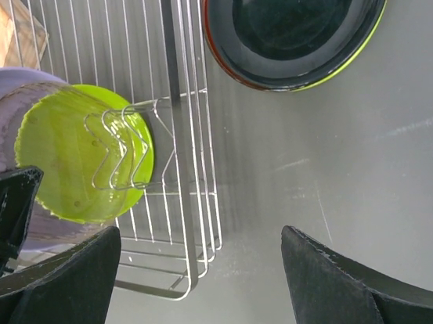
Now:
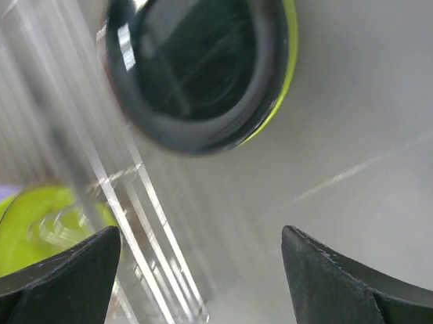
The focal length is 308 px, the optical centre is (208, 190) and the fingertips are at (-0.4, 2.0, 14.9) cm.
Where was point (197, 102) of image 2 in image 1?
[279, 42]
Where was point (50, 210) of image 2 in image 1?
[110, 109]
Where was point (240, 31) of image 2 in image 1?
out of view
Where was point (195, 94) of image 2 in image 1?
[279, 36]
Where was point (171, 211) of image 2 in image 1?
[216, 143]
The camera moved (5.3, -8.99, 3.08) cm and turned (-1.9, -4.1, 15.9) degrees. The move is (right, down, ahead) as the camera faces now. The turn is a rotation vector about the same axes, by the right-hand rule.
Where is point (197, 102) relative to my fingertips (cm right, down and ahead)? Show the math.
Match in image 1: (279, 42)
Lens distortion: small
Without the rotation = (279, 42) rotated by (1.9, 4.1, -15.9) degrees = (257, 10)
Disparity in y = 10 − 102 = -92 px
Pixels from centre = 10 − 190 = -180 px
Depth = (focal length × move down − pixels from centre × move ahead) ÷ disparity = (308 × (-8.99) − (-180) × 3.08) ÷ (-92) = (-2768.92 − (-554.4)) ÷ (-92) = -2214.52 ÷ (-92) = 24.1 cm
Right of the camera = (x − centre x) × depth ÷ focal length = (197 − 208) × 24.1 ÷ 308 = -0.9 cm
Down from the camera = (y − centre y) × depth ÷ focal length = (102 − 190) × 24.1 ÷ 308 = -6.9 cm
Offset = (right, down, depth) − fingertips = (-0.9, -6.9, 24.1) − (-0.4, 2.0, 14.9) = (-0.5, -8.9, 9.2) cm
Would closing now pinch that exact spot? no
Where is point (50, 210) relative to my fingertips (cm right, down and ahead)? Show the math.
Match in image 1: (110, 109)
Lens distortion: small
Without the rotation = (110, 109) rotated by (1.9, 4.1, -15.9) degrees = (113, 127)
Disparity in y = 127 − 210 = -83 px
Pixels from centre = 127 − 190 = -63 px
Depth = (focal length × move down − pixels from centre × move ahead) ÷ disparity = (308 × (-8.99) − (-63) × 3.08) ÷ (-83) = (-2768.92 − (-194.04)) ÷ (-83) = -2574.88 ÷ (-83) = 31.0 cm
Right of the camera = (x − centre x) × depth ÷ focal length = (50 − 208) × 31.0 ÷ 308 = -15.9 cm
Down from the camera = (y − centre y) × depth ÷ focal length = (210 − 190) × 31.0 ÷ 308 = 2.0 cm
Offset = (right, down, depth) − fingertips = (-15.9, 2.0, 31.0) − (-0.4, 2.0, 14.9) = (-15.5, 0.0, 16.1) cm
Would closing now pinch that exact spot? no
